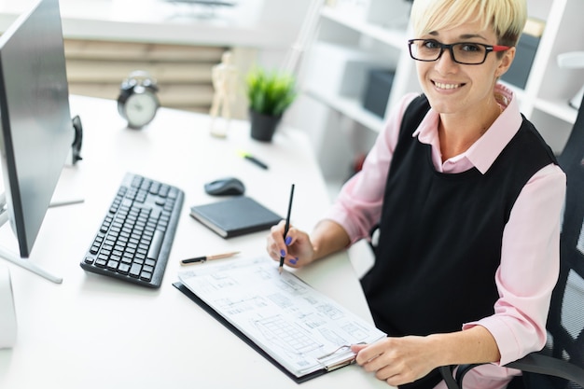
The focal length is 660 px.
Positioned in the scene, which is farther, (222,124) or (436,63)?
(222,124)

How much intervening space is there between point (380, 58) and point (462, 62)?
1363mm

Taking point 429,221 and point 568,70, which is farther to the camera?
point 568,70

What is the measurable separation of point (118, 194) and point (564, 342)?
102 cm

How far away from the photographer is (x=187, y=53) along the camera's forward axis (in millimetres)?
2645

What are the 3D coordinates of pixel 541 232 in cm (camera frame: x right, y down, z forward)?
(46, 7, 122)

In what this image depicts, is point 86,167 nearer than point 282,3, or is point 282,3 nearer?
point 86,167

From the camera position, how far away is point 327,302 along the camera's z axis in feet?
4.20

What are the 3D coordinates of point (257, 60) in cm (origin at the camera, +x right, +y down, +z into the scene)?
(-15, -57, 281)

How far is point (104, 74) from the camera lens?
2.48 metres

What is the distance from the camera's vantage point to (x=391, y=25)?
2461mm

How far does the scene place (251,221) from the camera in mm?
1544

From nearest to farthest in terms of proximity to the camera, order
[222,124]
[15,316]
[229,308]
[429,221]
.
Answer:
[15,316] → [229,308] → [429,221] → [222,124]

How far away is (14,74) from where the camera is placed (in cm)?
100

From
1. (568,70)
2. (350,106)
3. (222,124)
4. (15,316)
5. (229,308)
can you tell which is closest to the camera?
(15,316)

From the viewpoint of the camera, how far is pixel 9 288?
1.01 m

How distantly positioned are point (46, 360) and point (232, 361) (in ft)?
0.94

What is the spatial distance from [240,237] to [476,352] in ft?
1.91

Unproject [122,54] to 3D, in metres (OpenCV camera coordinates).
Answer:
(-0.64, -0.53, 2.50)

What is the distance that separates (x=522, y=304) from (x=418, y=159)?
425 mm

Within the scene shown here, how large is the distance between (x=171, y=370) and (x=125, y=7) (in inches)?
73.9

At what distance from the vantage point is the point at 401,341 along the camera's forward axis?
113 centimetres

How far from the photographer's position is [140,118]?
1939mm
